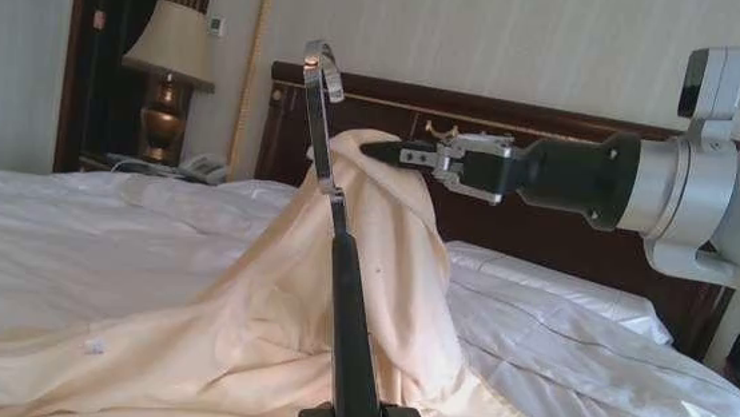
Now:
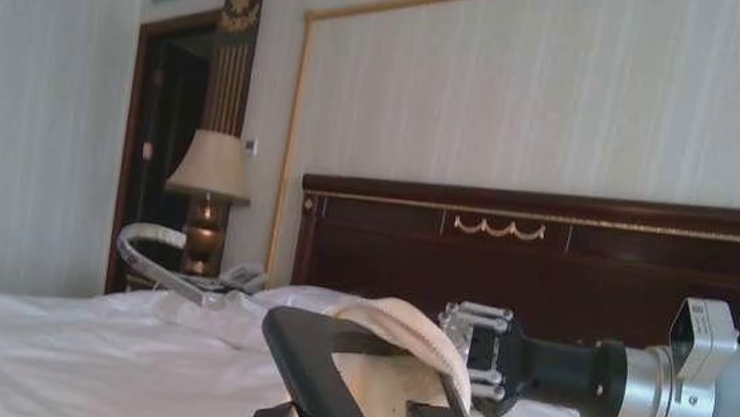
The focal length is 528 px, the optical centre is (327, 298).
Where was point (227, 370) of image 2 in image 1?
[200, 252]
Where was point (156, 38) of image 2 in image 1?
out of view
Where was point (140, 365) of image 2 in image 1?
[112, 241]
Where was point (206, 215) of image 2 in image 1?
[166, 98]
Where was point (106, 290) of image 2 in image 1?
[55, 171]
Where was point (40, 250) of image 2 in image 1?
out of view
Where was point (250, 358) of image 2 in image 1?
[222, 242]
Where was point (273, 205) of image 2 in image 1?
[238, 93]
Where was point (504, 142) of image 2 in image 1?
[484, 45]
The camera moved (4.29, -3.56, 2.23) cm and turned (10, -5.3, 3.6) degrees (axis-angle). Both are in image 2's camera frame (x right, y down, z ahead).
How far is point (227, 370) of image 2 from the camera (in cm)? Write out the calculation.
Same point in image 1: (200, 252)
Lens distortion: small
Corrected for the turn = (200, 252) rotated by (-10, 5.3, -3.6) degrees = (251, 351)
Parallax in x = 251 − 227 = 24 px
Pixels from centre = 251 − 327 = -76 px
Depth = (focal length × move right − pixels from centre × move ahead) / parallax = (528 × 4.29 − (-76) × 2.23) / 24 = (2265.12 − (-169.48)) / 24 = 2434.6 / 24 = 101.4 cm
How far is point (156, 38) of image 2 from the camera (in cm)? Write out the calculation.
Same point in image 1: out of view, so can't triangulate
Depth ≈ 347.2 cm
